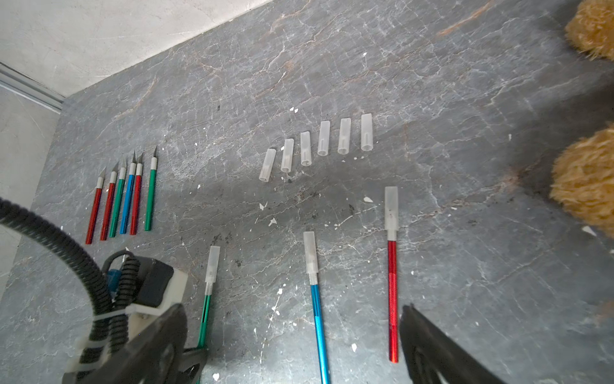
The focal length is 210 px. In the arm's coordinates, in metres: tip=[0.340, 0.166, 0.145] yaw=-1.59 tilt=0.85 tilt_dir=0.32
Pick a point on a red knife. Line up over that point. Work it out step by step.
Red knife: pixel (392, 292)
Where the gripper would land: (343, 290)
Offset right in the image ≈ 0.045 m
Offset up in the image ≈ 0.000 m
Image right, in the arm's axes = (cos(yaw), sin(yaw)) = (cos(-1.59), sin(-1.59)) = (-0.019, -1.000)
Image up, in the arm's axes = (-sin(yaw), cos(yaw)) = (1.000, -0.019)
Move = offset right · image right + offset up · image up = 0.045 · (-0.019, -1.000) + 0.000 · (1.000, -0.019) = (-0.001, -0.045) m
New position = tip + move = (0.340, 0.166) + (-0.001, -0.045) = (0.339, 0.121) m
Distance to move = √((-0.001)² + (-0.045)²) = 0.045 m
Lined up before the move (within 0.02 m)? 0.045 ≥ 0.02, so no
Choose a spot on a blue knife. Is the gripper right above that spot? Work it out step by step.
Blue knife: pixel (318, 325)
Where the gripper would land: (343, 290)
Offset right in the image ≈ -0.023 m
Offset up in the image ≈ -0.029 m
Image right, in the arm's axes = (cos(yaw), sin(yaw)) = (cos(-1.59), sin(-1.59)) = (-0.019, -1.000)
Image up, in the arm's axes = (-sin(yaw), cos(yaw)) = (1.000, -0.019)
Move = offset right · image right + offset up · image up = -0.023 · (-0.019, -1.000) + (-0.029) · (1.000, -0.019) = (-0.029, 0.024) m
New position = tip + move = (0.340, 0.166) + (-0.029, 0.024) = (0.311, 0.190) m
Distance to move = √((-0.029)² + 0.024²) = 0.038 m
Lined up (within 0.02 m)? 0.038 ≥ 0.02, so no
